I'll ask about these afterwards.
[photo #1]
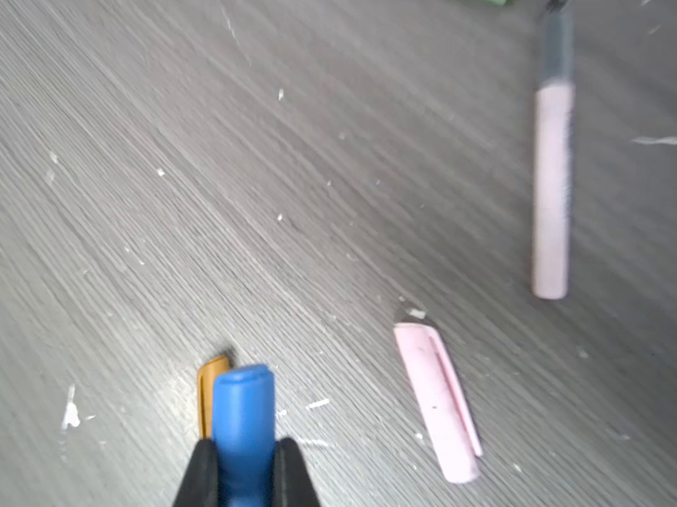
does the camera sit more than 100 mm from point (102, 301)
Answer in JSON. {"result": true}
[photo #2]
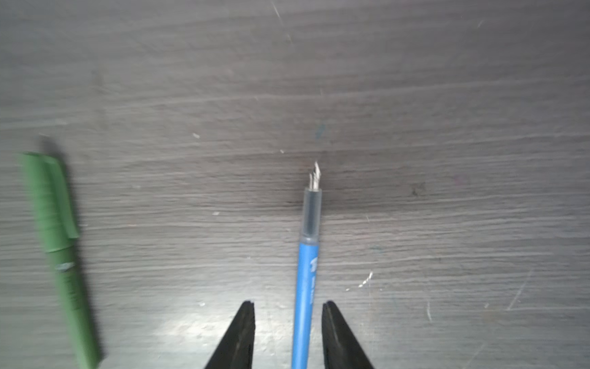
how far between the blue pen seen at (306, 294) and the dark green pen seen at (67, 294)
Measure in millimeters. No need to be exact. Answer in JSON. {"result_mm": 150}
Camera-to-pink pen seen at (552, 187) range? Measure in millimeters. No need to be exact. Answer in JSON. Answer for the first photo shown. {"result_mm": 191}
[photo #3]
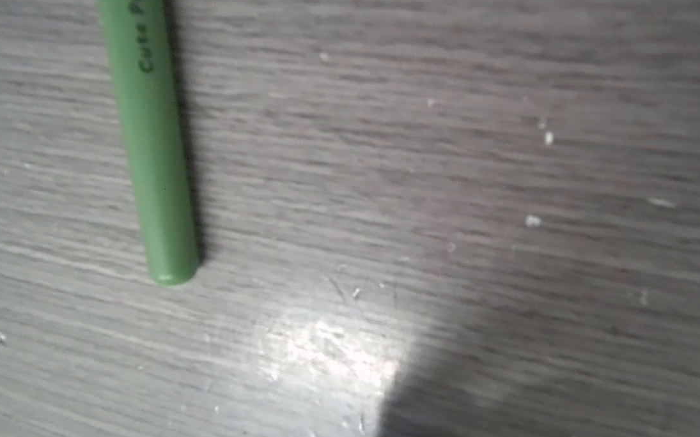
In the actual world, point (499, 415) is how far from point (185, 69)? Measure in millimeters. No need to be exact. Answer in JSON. {"result_mm": 97}
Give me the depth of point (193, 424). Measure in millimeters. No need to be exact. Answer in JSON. {"result_mm": 123}
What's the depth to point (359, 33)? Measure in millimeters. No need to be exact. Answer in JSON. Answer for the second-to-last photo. {"result_mm": 133}
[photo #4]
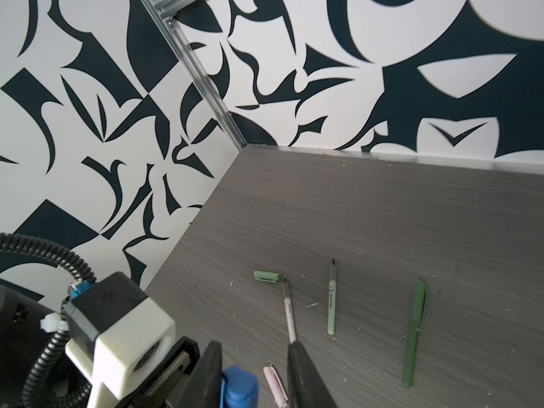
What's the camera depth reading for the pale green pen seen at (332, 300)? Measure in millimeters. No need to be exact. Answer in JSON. {"result_mm": 440}
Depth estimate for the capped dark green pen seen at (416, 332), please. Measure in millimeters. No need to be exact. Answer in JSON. {"result_mm": 371}
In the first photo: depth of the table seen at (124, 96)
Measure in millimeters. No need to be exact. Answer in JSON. {"result_mm": 213}
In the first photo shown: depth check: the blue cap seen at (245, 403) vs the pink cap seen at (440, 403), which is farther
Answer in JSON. {"result": "pink cap"}
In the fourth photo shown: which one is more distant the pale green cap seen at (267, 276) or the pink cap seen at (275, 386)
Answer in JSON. {"result": "pale green cap"}
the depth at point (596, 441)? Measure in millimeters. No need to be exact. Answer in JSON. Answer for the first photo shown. {"result_mm": 195}
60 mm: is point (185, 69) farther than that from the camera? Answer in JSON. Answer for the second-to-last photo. {"result": true}
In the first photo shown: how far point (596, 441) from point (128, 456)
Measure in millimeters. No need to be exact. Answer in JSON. {"result_mm": 203}
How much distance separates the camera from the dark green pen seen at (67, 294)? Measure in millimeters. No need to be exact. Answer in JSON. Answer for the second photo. {"result_mm": 140}
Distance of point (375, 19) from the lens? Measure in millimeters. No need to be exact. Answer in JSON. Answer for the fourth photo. {"result_mm": 426}
